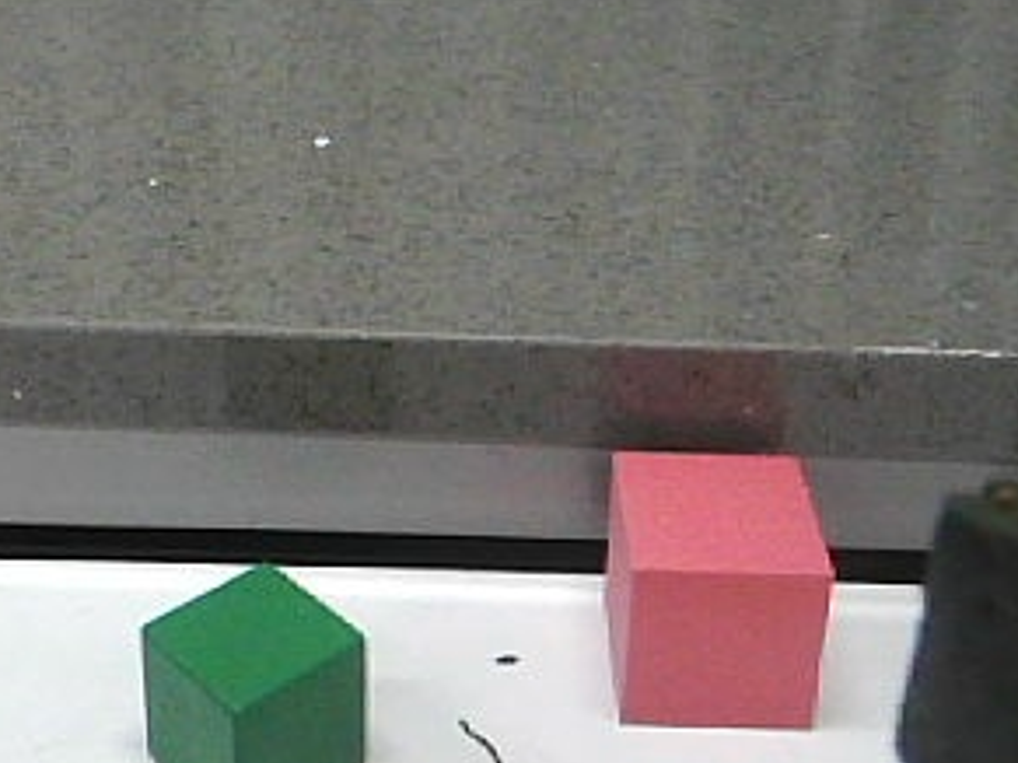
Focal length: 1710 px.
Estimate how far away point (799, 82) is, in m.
0.759
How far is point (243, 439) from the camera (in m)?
0.584
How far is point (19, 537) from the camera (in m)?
0.610
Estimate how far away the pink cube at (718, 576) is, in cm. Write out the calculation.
True size ≈ 8.1 cm
Edges: (714, 722), (722, 456)
Apparent size = √((722 − 714)² + (722 − 456)²) = 266 px
Depth = focal length × true size / apparent size = 1710 × 8.1 / 266 = 52.1 cm
